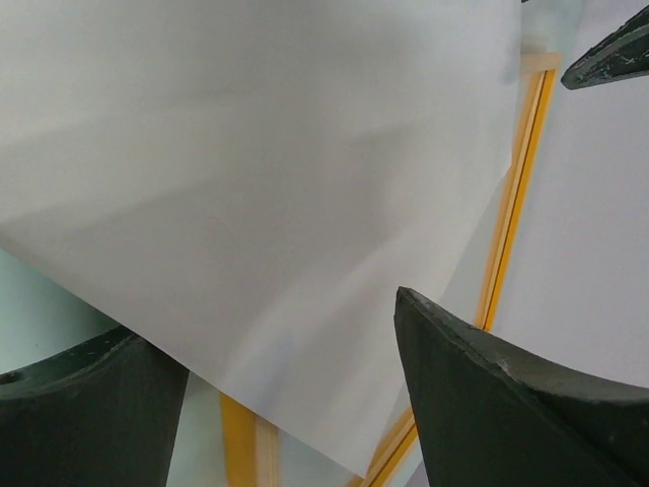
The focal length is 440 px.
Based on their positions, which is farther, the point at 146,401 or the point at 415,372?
the point at 415,372

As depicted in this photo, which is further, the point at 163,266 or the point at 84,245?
the point at 163,266

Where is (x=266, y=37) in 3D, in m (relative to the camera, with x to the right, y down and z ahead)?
(-0.019, -0.067, 0.141)

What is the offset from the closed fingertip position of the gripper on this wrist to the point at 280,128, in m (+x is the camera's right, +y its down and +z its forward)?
(-0.005, -0.060, 0.009)

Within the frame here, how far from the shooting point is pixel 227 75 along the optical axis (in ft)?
0.439

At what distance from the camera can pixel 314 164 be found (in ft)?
0.584

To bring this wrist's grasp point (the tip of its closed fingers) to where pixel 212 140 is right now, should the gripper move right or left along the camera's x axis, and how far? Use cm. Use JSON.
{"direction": "left", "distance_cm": 2.5}

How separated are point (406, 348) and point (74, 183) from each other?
103 millimetres

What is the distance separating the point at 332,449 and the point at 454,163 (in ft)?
0.685

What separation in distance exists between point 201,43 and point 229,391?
13.1 cm

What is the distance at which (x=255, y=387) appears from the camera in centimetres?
18.9

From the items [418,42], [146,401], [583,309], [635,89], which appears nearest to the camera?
[146,401]

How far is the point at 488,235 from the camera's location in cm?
47.6

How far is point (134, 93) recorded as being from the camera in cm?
11.2

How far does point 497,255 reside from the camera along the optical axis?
1.751 ft

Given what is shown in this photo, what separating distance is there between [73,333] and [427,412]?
0.321 ft

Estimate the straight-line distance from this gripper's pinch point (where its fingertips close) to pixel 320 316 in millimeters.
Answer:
70

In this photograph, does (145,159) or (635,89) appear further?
(635,89)

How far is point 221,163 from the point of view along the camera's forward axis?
14.2 cm

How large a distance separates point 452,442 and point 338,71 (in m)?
0.136

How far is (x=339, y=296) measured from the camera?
22.5cm

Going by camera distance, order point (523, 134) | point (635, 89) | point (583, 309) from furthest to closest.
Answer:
point (583, 309) → point (635, 89) → point (523, 134)

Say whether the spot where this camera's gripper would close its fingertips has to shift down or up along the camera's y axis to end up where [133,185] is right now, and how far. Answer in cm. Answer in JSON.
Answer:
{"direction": "up", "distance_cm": 3.4}

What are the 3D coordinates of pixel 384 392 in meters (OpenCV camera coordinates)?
(0.045, 0.113, 0.333)

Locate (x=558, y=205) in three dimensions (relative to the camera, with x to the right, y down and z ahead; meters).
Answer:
(0.326, -0.053, 0.632)

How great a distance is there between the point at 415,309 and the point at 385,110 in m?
0.119

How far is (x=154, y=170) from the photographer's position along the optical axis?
4.86 inches
